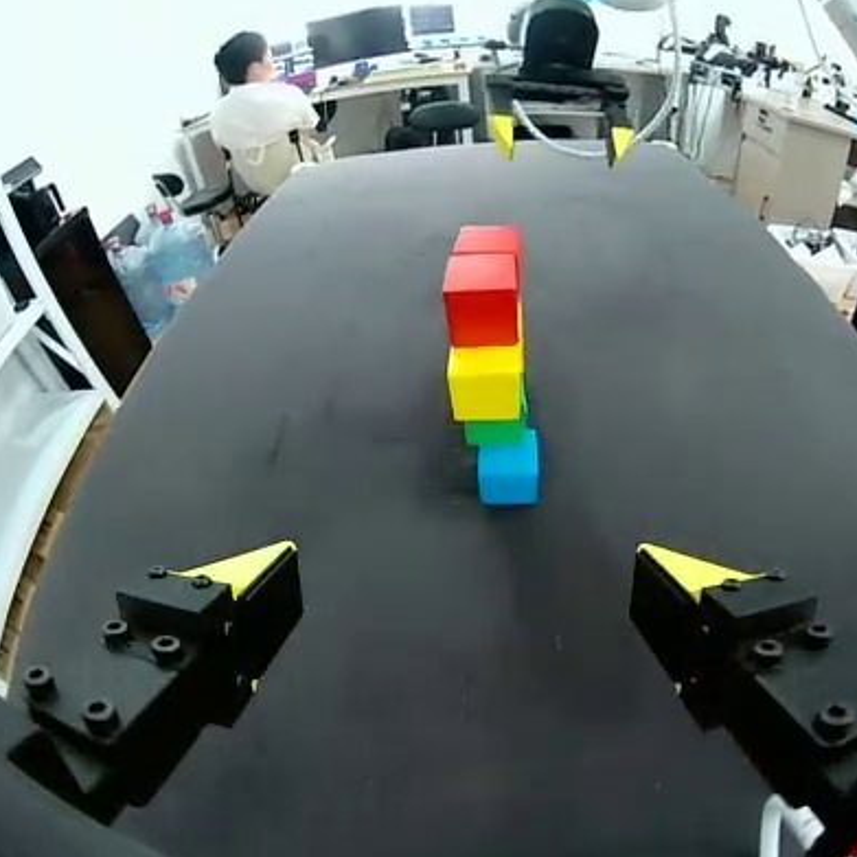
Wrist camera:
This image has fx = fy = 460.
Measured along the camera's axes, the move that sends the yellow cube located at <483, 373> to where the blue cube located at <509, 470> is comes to 1.5 centimetres right, 4.7 centimetres down and 3.4 centimetres forward.
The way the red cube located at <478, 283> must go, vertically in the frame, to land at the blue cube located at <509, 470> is down.
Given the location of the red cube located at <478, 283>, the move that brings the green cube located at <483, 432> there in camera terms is 0.3 centimetres left, 6.5 centimetres up and 3.8 centimetres back.
